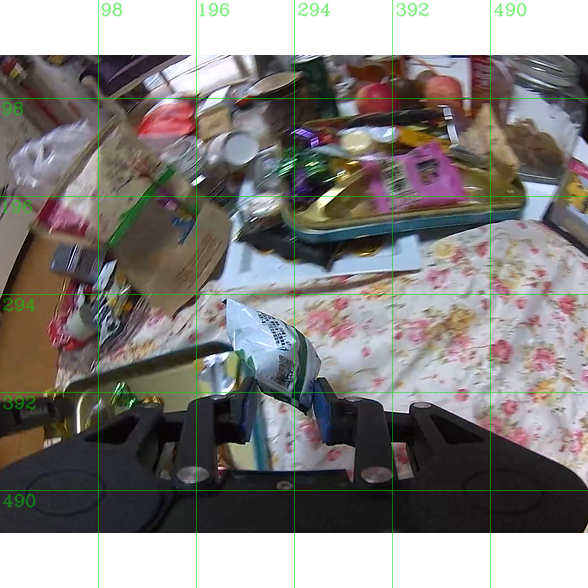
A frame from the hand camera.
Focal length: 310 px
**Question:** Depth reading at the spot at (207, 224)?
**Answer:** 38.9 cm.

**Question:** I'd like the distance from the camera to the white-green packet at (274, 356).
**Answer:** 12.4 cm.

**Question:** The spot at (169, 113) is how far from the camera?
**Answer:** 52.5 cm.

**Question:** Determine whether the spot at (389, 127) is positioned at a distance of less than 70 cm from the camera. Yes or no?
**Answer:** Yes.

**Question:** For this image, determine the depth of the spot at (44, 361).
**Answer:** 91.4 cm.

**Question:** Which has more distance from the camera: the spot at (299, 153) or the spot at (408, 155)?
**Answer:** The spot at (299, 153).

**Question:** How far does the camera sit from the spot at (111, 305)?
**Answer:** 39.7 cm.

